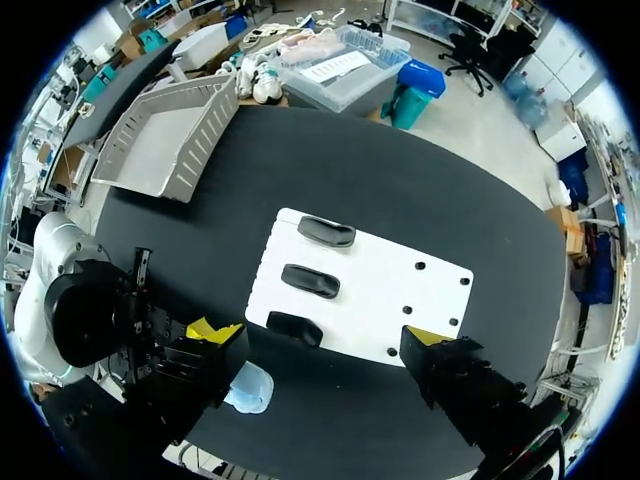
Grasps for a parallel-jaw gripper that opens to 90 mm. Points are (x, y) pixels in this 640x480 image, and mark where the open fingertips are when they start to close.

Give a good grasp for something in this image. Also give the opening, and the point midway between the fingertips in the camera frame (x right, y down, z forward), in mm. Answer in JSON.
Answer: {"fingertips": [[290, 342], [302, 306]], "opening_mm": 50, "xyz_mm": [-35, 91, 247]}

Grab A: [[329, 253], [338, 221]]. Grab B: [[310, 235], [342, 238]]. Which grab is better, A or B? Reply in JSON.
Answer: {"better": "A", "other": "too_narrow"}

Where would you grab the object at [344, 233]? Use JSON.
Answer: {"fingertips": [[320, 253], [331, 216]]}

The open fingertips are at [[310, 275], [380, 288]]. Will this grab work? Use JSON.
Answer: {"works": false, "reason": "finger_hits_object"}

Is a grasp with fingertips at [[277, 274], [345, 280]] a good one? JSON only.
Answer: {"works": true}

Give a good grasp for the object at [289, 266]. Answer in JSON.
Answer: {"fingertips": [[304, 298], [317, 261]]}

